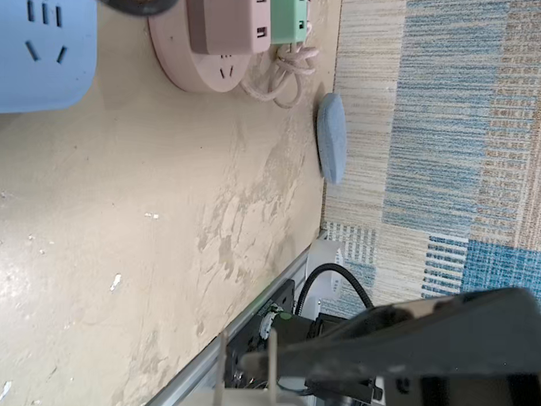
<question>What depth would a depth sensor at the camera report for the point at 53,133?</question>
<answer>I'd estimate 18.9 centimetres.</answer>
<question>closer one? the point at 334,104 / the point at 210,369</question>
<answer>The point at 210,369 is nearer the lens.</answer>
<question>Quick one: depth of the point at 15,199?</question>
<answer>17.7 centimetres, roughly.</answer>
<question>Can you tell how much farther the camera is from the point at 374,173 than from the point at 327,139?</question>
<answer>by 11.8 centimetres</answer>
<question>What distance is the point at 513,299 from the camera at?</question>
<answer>Around 12.0 centimetres.</answer>
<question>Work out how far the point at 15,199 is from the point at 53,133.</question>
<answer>Roughly 3.6 centimetres.</answer>
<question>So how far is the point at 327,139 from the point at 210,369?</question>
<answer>Roughly 35.2 centimetres.</answer>
